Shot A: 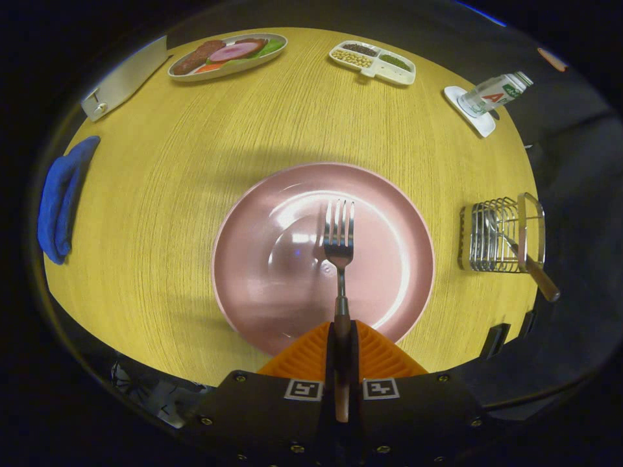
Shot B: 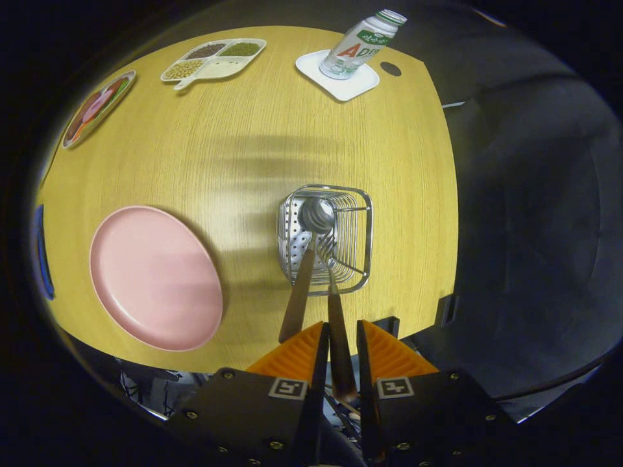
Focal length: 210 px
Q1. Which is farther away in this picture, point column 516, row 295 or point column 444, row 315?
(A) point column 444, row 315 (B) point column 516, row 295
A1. (B) point column 516, row 295

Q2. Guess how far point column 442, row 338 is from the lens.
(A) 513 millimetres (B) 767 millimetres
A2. (B) 767 millimetres

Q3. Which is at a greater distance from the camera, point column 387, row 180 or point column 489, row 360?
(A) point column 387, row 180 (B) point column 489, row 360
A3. (B) point column 489, row 360

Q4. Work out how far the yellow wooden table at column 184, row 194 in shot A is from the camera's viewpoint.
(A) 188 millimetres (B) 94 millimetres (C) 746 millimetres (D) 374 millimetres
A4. (A) 188 millimetres

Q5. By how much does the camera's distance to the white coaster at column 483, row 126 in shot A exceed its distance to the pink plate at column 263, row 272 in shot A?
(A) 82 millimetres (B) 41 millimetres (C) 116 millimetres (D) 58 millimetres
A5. (A) 82 millimetres

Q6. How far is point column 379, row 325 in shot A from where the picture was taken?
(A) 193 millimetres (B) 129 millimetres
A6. (A) 193 millimetres

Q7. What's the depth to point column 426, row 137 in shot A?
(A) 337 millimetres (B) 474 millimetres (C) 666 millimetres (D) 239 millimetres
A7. (D) 239 millimetres

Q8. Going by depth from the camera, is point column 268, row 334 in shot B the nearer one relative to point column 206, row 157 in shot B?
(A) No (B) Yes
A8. (A) No

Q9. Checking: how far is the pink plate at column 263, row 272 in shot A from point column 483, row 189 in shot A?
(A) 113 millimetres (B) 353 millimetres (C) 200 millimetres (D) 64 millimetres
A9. (B) 353 millimetres

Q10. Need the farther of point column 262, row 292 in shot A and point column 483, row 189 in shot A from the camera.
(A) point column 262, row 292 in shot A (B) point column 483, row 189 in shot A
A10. (B) point column 483, row 189 in shot A

